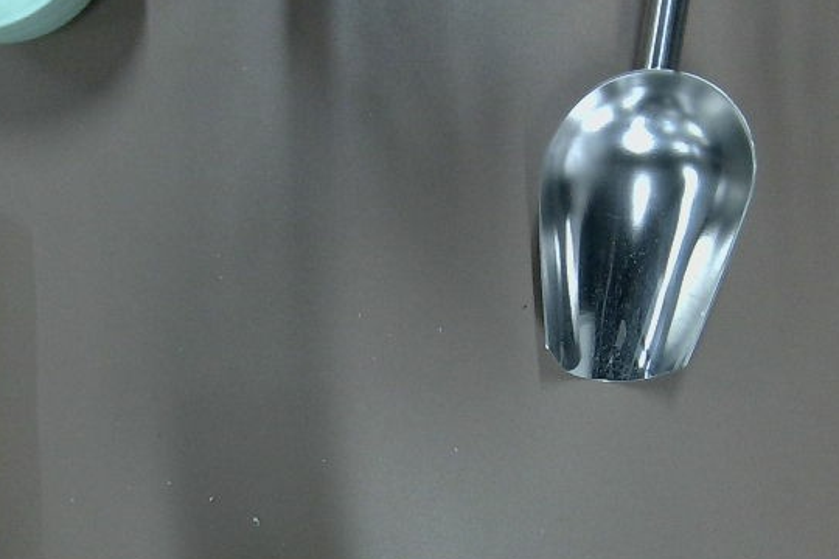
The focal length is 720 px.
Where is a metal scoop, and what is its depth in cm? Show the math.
Location: (650, 162)
Edges: (549, 150), (741, 218)
Apparent size = sqrt((741 - 549)^2 + (218 - 150)^2) = 204 px
True size: about 9.4 cm
Distance = focal length * true size / apparent size = 720 * 9.4 / 204 = 33.2 cm
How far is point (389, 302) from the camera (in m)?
0.379
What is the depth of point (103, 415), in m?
0.390
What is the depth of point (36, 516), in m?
0.393
